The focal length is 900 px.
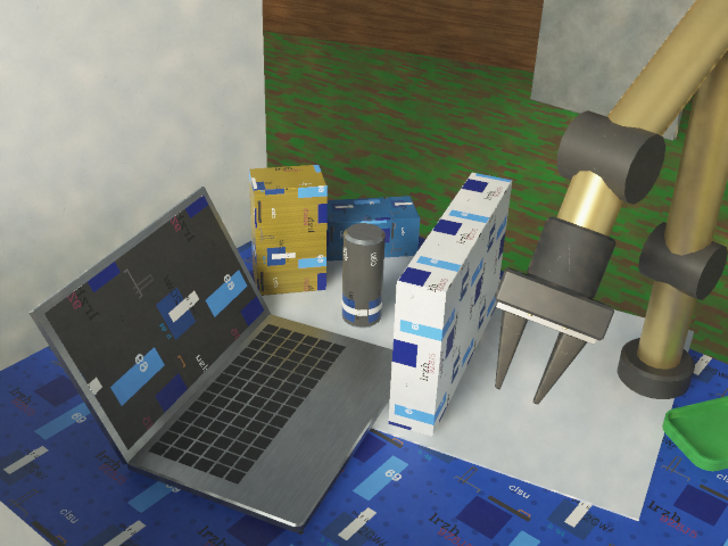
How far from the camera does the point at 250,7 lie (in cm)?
142.9

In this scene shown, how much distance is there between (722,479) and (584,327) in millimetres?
300

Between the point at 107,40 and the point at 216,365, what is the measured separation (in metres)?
0.488

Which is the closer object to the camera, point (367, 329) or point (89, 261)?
point (367, 329)

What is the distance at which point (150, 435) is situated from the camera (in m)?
0.989

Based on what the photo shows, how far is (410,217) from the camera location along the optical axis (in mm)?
1324

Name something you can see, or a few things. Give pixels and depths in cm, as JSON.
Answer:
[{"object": "box", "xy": [288, 229], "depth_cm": 120.6}, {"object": "laptop", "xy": [213, 371], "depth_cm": 108.8}, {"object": "can", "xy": [363, 274], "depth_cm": 114.7}]

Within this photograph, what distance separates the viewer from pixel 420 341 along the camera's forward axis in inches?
37.82

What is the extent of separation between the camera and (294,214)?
1.196m

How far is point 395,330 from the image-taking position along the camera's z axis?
96.6 centimetres

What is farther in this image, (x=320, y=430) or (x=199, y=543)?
(x=320, y=430)

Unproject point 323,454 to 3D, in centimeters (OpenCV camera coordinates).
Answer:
(-4.4, 19.6, 97.5)

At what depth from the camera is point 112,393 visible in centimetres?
95.6

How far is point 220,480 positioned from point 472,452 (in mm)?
278

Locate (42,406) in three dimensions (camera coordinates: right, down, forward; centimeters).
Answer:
(-37.3, 15.5, 104.8)

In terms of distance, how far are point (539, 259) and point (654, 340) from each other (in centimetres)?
31.4

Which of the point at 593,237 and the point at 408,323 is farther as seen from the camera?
the point at 408,323

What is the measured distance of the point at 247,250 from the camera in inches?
53.56
